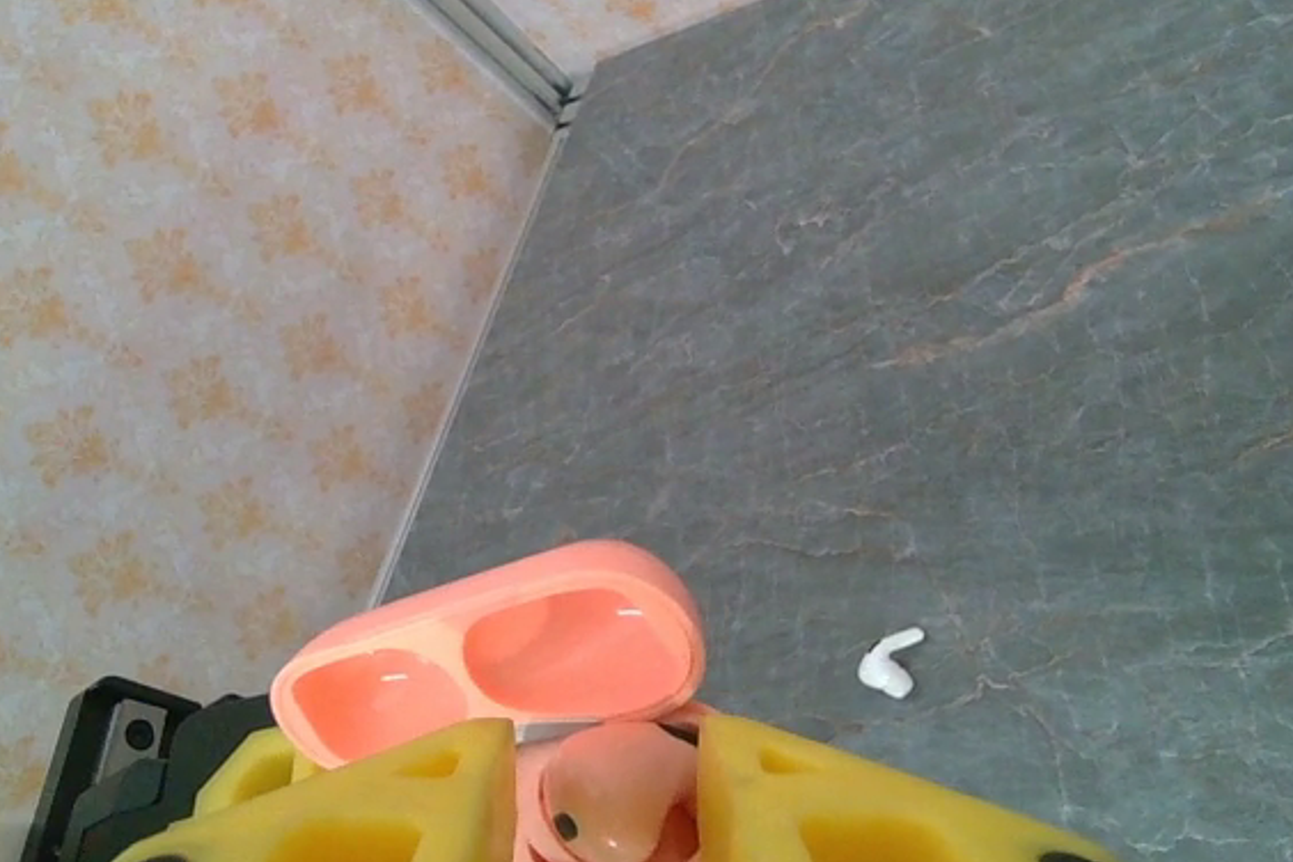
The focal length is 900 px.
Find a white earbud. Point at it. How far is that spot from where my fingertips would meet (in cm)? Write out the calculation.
Where the fingertips would meet: at (609, 758), depth: about 9.3 cm
White earbud: at (890, 663), depth: about 37.5 cm
Forward = object depth - fingertip depth = 37.5 - 9.3 = 28.2 cm
Right of the fingertips: about 11.9 cm
Down from the fingertips: about 6.7 cm
Distance = sqrt(forward^2 + right^2 + down^2) = sqrt(28.2^2 + 11.9^2 + 6.7^2) = 31.3 cm
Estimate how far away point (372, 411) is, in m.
0.761
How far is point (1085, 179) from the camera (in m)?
0.422
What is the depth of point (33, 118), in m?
0.587
